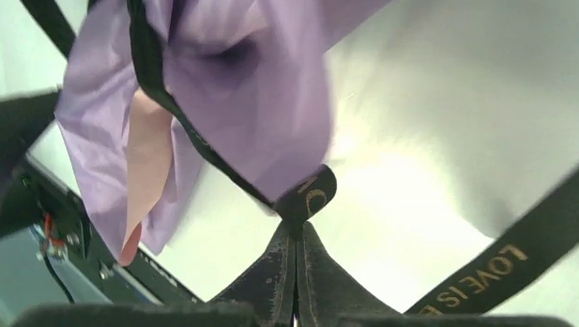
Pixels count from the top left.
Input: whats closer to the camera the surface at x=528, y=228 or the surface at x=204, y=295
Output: Closer: the surface at x=528, y=228
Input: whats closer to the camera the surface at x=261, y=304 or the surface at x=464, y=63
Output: Closer: the surface at x=261, y=304
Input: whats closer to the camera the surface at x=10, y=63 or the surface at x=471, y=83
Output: Closer: the surface at x=471, y=83
